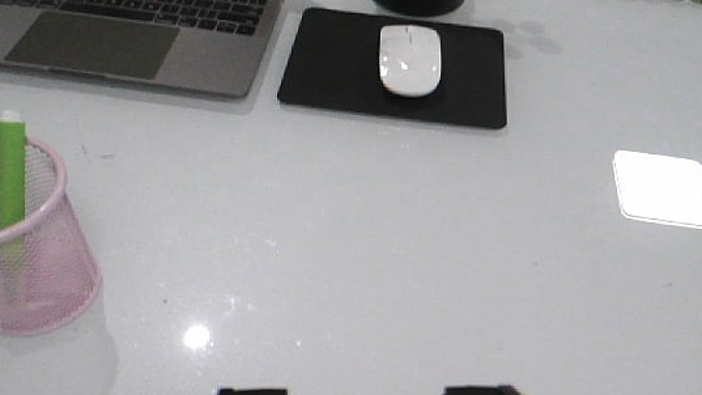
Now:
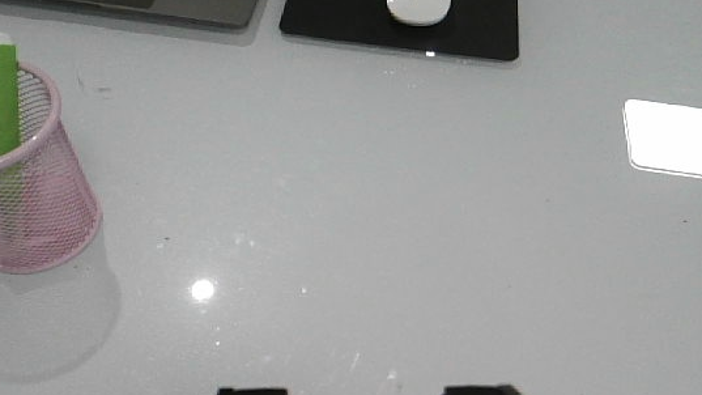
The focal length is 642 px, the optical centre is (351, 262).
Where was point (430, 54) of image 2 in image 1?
[422, 123]
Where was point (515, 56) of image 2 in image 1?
[504, 125]
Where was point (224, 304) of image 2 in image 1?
[219, 365]
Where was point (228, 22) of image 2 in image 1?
[228, 92]
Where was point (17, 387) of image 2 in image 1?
out of view
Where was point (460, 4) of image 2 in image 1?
[450, 77]
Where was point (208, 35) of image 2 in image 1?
[209, 105]
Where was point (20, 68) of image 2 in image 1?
[28, 143]
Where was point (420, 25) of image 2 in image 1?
[412, 96]
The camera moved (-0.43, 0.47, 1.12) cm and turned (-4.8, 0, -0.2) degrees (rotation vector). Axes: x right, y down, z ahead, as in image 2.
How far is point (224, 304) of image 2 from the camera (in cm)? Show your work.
In image 1: (219, 365)
Lens distortion: small
With the camera's turn undone = (219, 365) rotated by (4.8, 0, 0.2) degrees = (220, 310)
Disparity in y = 310 - 304 = 6 px, too small to triangulate
Depth by eye ≈ 40.5 cm
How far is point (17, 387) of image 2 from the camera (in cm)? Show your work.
In image 1: out of view, so can't triangulate
Depth by eye ≈ 36.7 cm
